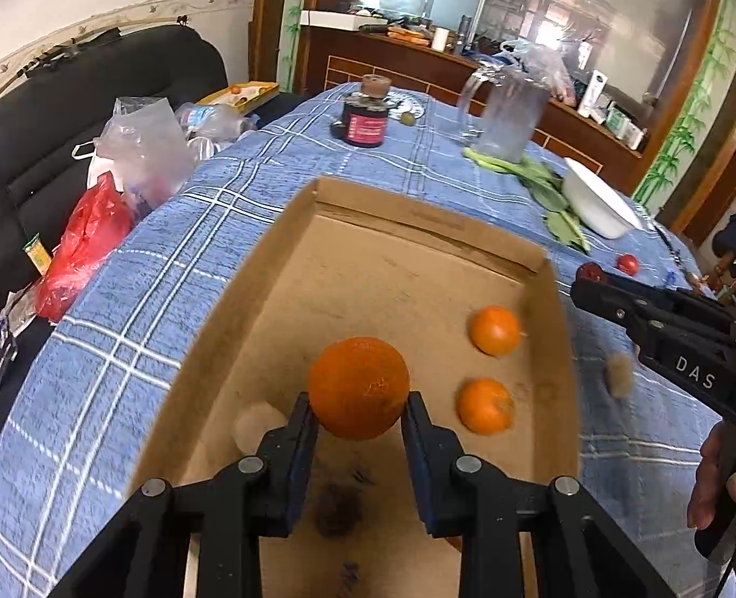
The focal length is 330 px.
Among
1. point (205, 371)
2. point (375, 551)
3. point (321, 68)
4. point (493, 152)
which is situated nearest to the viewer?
point (375, 551)

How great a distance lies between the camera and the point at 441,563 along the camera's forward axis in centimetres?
12.4

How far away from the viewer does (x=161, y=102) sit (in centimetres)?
54.8

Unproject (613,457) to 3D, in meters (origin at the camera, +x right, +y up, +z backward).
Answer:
(0.189, -0.118, -0.178)

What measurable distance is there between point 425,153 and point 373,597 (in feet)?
1.453

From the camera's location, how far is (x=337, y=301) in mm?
218

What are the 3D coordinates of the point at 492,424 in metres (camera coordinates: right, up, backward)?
(0.067, -0.067, -0.159)

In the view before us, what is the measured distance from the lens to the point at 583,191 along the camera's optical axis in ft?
1.146

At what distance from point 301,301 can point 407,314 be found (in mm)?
71

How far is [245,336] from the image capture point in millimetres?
187

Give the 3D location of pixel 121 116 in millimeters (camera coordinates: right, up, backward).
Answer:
(-464, 357, -423)

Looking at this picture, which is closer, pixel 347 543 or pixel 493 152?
pixel 347 543

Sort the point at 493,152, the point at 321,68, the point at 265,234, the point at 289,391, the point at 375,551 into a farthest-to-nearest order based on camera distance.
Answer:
the point at 321,68 > the point at 493,152 > the point at 265,234 > the point at 289,391 > the point at 375,551

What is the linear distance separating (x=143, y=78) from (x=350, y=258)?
3.336 ft

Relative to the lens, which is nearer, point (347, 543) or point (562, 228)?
point (347, 543)

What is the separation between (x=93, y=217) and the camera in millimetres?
422

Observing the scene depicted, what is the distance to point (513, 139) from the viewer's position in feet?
1.295

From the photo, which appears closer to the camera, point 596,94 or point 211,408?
point 211,408

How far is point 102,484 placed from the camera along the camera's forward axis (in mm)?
109

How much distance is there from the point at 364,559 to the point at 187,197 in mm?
289

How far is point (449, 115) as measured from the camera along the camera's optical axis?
515mm

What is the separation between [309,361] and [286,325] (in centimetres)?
2.8

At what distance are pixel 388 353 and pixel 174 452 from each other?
114mm
